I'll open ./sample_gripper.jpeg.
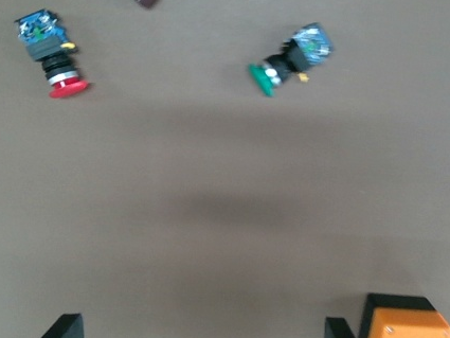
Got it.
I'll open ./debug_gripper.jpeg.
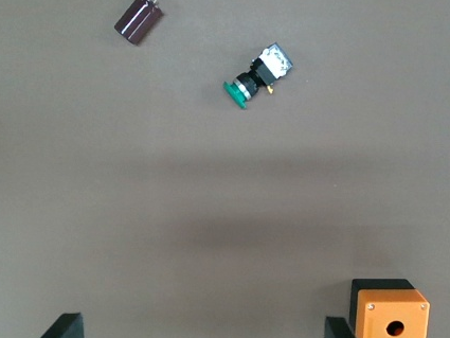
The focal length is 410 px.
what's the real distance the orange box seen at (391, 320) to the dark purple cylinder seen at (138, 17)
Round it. 46 centimeters
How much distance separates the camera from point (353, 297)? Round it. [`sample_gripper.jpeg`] 49 centimeters
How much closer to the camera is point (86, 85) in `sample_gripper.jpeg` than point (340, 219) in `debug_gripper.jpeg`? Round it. 11 centimeters
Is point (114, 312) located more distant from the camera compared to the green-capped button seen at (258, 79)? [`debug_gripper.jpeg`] Yes
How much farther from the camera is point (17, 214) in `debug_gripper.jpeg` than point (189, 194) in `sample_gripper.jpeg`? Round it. 8 centimeters
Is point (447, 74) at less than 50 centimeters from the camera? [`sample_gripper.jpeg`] Yes
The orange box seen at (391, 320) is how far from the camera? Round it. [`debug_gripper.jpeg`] 49 centimeters
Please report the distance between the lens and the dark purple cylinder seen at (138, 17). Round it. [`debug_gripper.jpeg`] 47 centimeters
